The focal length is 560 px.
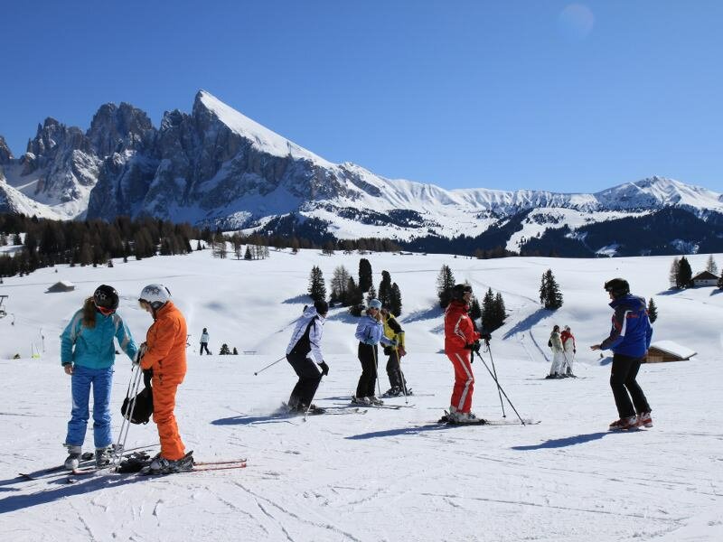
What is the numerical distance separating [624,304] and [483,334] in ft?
6.83

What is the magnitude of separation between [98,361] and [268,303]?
71.1 m

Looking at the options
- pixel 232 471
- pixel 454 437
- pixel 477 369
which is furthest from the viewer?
pixel 477 369

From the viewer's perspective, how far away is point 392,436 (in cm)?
802

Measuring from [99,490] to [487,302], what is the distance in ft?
234

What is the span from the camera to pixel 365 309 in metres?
11.8

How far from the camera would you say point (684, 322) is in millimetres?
60188

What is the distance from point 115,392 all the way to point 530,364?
1831 cm

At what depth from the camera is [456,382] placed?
886 centimetres

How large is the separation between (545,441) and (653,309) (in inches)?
2558

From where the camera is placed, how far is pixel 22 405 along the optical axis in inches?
466

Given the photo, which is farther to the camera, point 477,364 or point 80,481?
point 477,364

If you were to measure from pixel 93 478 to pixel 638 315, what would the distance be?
7.26 meters

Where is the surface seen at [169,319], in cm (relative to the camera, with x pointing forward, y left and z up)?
(597, 207, -52)

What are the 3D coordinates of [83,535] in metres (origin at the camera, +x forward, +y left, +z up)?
(4.53, 2.27, -2.16)

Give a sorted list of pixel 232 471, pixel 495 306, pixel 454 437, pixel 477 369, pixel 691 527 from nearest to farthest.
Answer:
1. pixel 691 527
2. pixel 232 471
3. pixel 454 437
4. pixel 477 369
5. pixel 495 306

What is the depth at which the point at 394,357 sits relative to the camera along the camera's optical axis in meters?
13.0

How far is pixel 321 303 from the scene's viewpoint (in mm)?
9664

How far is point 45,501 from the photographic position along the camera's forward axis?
17.4ft

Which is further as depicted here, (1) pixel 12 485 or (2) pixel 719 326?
(2) pixel 719 326

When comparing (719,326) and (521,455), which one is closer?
(521,455)

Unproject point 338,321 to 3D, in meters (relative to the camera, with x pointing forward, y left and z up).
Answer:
(71.06, 2.95, -6.42)

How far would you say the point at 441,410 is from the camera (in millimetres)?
10570
